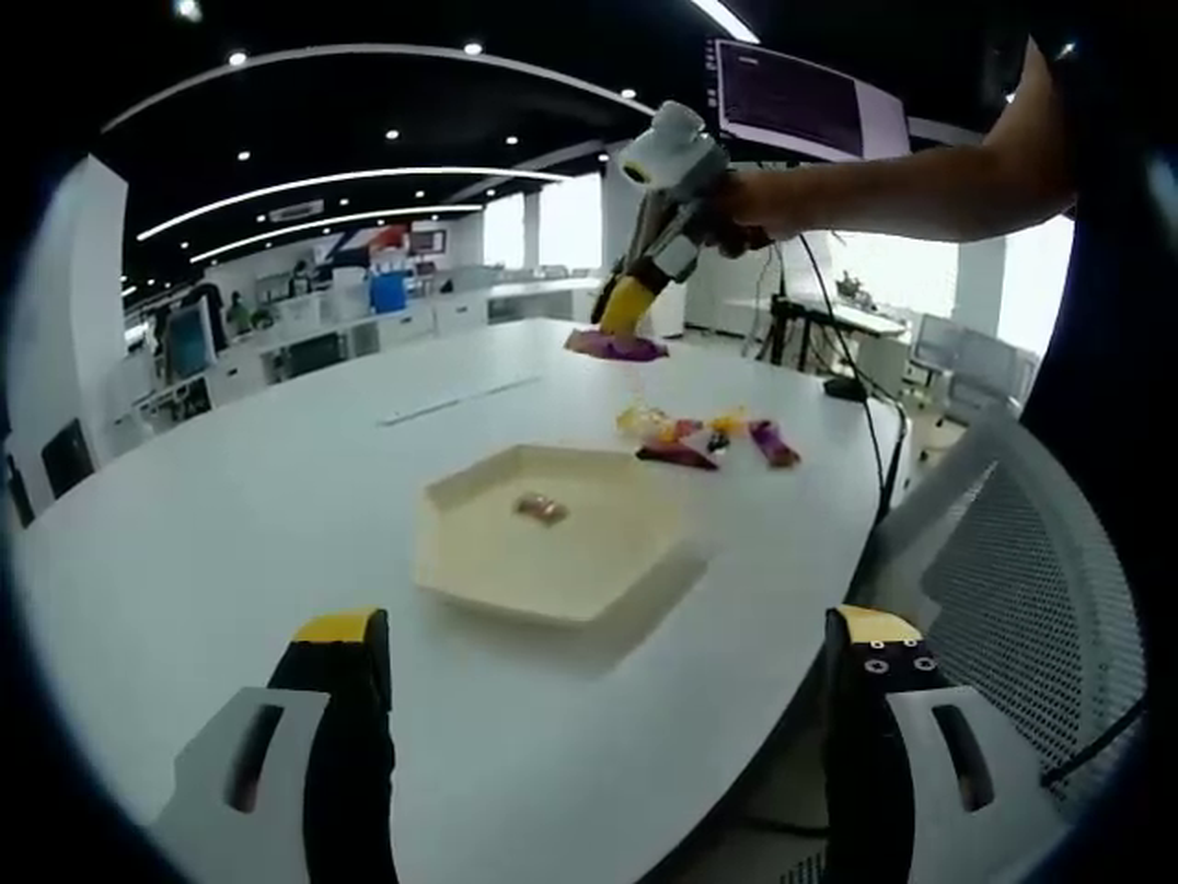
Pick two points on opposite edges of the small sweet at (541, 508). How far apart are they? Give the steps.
Real size ≈ 4.4 cm
Edges: (518, 499), (564, 517)
Size in the image = √((564 - 518)² + (517 - 499)²) = 49 px
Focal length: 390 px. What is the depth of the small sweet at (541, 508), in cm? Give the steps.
Distance from the camera = focal length · real size / size in the image = 390 · 4.4 / 49 = 35.0 cm
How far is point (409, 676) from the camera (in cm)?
18.2
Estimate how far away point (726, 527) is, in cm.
31.9
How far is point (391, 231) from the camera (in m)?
5.241
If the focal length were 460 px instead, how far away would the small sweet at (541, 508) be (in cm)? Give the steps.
Distance from the camera = focal length · real size / size in the image = 460 · 4.4 / 49 = 41.3 cm
